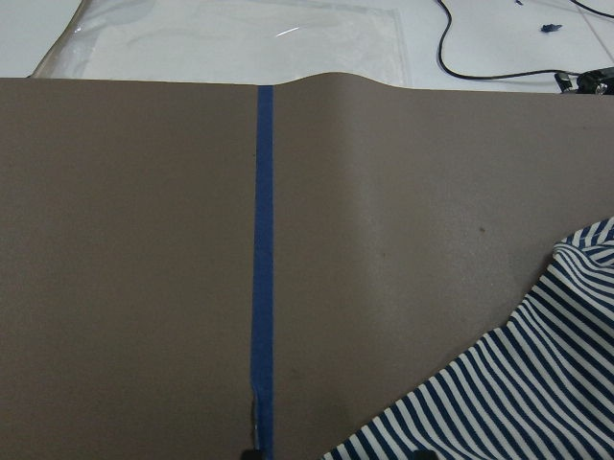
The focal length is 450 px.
Operator: Would you say the spot at x=157, y=400 is behind the spot at x=206, y=99, depth-wise, from the camera's view? (yes/no)
Robot: no
Operator: Would you say the spot at x=429, y=145 is behind the spot at x=597, y=32, depth-wise, from the camera's view? (yes/no)
Robot: no
Operator: Would you say the spot at x=70, y=89 is behind the spot at x=206, y=324, depth-wise, from the camera's view? (yes/no)
Robot: yes
Operator: Could you work out the distance between the spot at x=429, y=145 and the spot at x=597, y=32? Report lengths in cm. Answer in a sentence.
Robot: distance from the spot at x=429, y=145 to the spot at x=597, y=32 is roughly 44.9 cm
